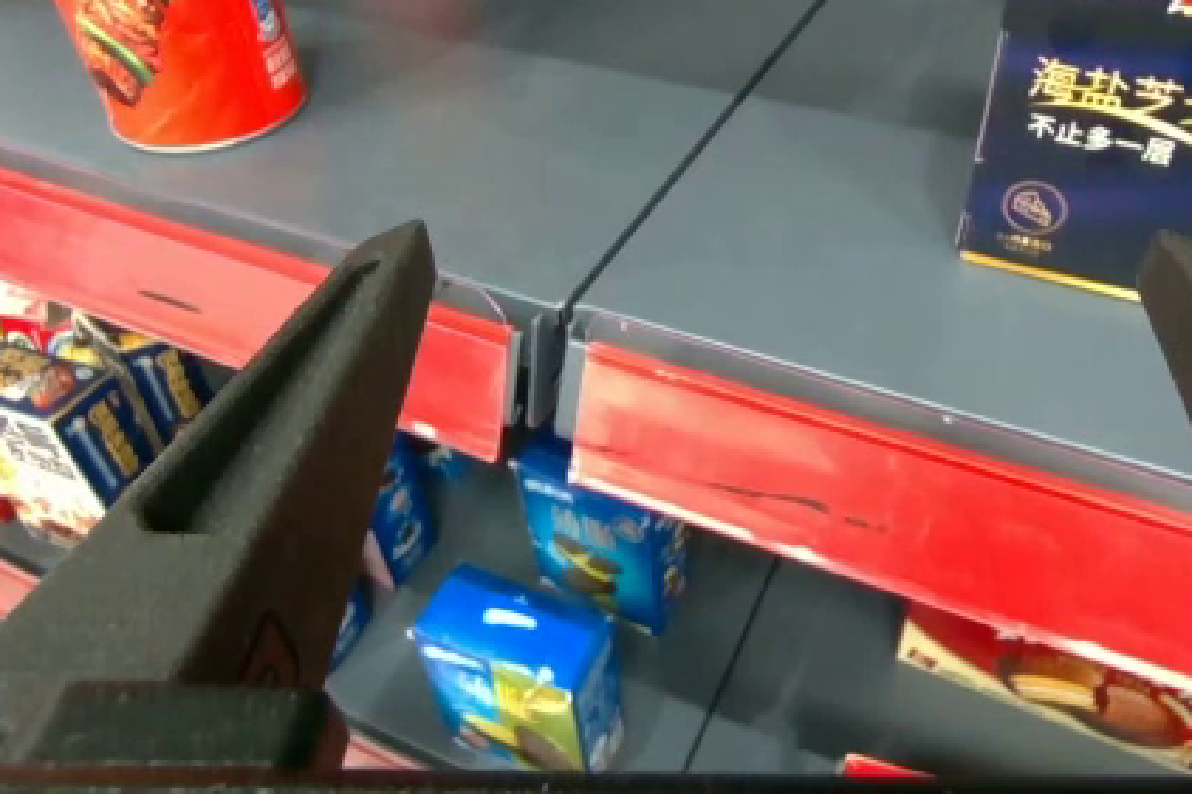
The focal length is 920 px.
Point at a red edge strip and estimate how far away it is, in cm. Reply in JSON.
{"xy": [1023, 549], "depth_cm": 22.1}
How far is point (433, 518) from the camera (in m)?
0.655
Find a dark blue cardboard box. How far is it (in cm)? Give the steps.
Pixel: (515, 648)
Endpoints: (414, 640), (620, 711)
Apparent size = √((620 - 414)² + (711 - 640)²) = 218 px
Real size ≈ 12.9 cm
Distance = focal length × real size / apparent size = 920 × 12.9 / 218 = 54.4 cm
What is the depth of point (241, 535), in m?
0.073
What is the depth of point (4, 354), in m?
0.611
